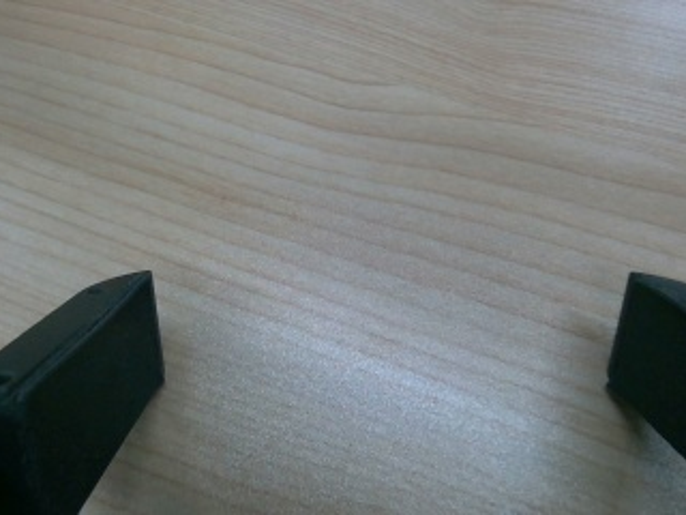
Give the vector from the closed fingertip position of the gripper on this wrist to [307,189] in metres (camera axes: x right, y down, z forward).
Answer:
(-0.017, -0.026, 0.006)

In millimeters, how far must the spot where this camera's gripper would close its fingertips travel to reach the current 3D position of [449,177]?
36

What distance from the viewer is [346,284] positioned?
108mm

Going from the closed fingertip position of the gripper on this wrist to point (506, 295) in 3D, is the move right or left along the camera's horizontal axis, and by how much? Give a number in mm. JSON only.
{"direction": "right", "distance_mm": 29}

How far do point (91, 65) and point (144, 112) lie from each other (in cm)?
2.8

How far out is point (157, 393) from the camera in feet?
0.32

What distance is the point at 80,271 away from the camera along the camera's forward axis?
0.360ft

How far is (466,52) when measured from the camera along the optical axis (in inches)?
5.50

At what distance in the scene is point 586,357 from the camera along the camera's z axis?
0.10m

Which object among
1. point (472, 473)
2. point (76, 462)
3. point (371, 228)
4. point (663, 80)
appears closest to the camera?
point (76, 462)

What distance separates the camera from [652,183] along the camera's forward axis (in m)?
0.12

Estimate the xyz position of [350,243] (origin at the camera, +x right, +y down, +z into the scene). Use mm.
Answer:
(2, -3, 112)

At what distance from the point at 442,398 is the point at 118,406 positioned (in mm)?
61

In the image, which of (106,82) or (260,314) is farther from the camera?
(106,82)

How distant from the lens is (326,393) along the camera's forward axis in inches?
3.83

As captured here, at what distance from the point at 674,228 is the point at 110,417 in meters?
0.13

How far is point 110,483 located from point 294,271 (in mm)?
57

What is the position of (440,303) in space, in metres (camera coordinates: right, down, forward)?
(0.022, 0.010, 0.105)

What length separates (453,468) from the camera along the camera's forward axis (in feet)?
0.30

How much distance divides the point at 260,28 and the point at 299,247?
7.8 cm

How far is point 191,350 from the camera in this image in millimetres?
101

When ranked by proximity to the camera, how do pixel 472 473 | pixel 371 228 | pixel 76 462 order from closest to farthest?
pixel 76 462 → pixel 472 473 → pixel 371 228

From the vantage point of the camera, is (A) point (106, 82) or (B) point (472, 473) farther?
(A) point (106, 82)

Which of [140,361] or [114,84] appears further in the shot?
[114,84]

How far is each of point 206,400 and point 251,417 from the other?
0.034ft

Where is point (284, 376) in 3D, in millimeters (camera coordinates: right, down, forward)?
(-13, 25, 99)

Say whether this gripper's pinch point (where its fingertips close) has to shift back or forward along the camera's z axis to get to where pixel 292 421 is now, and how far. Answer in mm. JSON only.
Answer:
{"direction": "back", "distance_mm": 17}
